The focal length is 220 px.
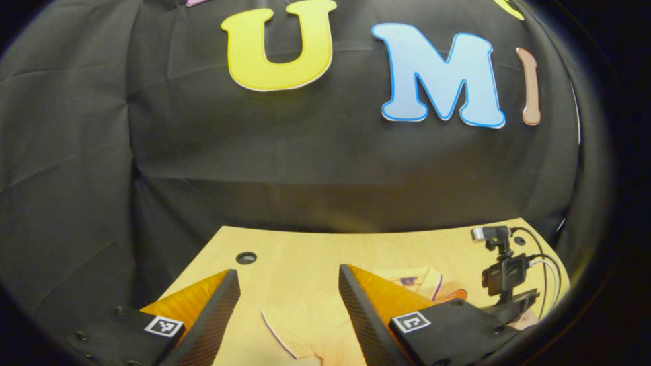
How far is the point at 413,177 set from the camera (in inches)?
24.51

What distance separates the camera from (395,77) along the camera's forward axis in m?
0.535

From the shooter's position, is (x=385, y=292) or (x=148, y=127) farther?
(x=148, y=127)

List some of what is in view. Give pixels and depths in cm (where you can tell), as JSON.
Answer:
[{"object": "mount", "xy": [503, 271]}, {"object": "shirt", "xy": [321, 332], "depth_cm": 32.3}]

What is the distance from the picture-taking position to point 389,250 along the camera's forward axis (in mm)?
606

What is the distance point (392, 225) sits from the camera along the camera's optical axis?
685mm

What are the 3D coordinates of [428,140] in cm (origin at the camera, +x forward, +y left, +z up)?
(58.2, -31.2, 13.6)

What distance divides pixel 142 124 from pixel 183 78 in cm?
29.7

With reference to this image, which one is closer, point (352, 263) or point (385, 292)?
point (385, 292)

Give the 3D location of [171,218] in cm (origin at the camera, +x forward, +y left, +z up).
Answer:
(73.3, 64.9, -18.6)

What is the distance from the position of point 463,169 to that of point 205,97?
895 mm

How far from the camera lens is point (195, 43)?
52.7 cm

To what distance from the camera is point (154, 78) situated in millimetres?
559

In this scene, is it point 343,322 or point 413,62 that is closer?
point 343,322

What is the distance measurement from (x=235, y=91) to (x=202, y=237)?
0.655 metres

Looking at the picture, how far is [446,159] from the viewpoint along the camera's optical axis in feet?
1.937

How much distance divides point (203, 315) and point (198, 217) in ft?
2.544

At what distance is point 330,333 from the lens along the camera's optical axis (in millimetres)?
320
